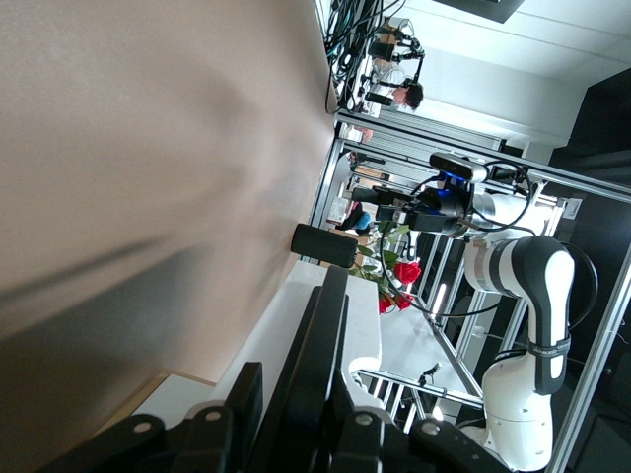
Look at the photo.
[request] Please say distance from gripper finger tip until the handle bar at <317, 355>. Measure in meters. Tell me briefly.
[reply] Right now, the handle bar at <317, 355> is 0.024 meters from the gripper tips.
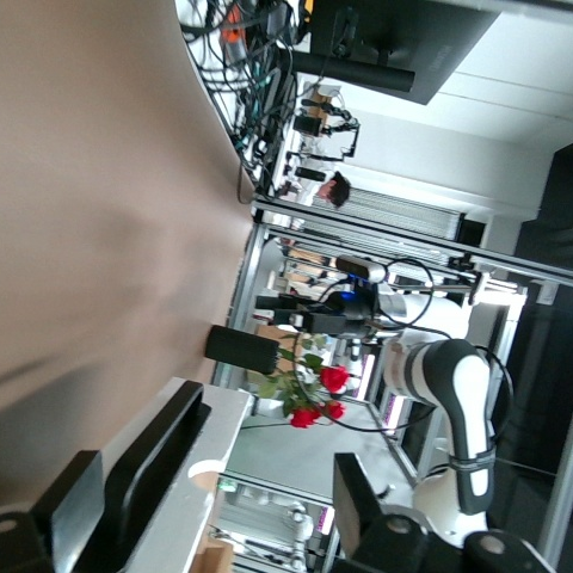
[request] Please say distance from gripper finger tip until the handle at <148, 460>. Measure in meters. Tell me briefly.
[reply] Right now, the handle at <148, 460> is 0.101 meters from the gripper tips.
